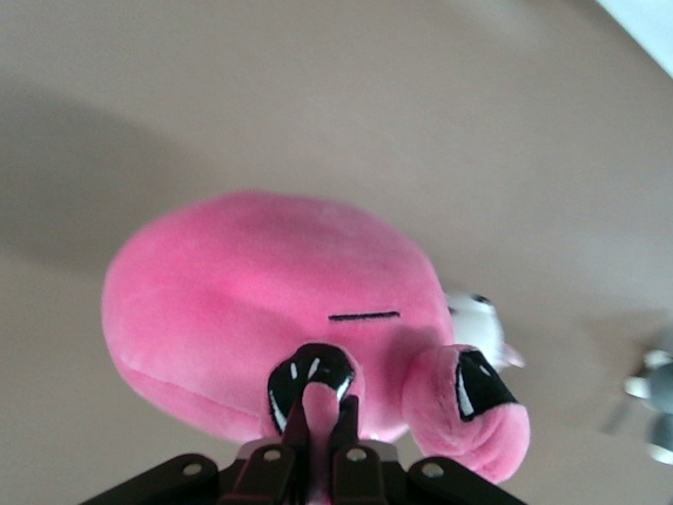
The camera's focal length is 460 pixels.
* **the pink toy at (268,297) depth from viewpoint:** 20.2 cm.
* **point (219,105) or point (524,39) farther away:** Point (524,39).
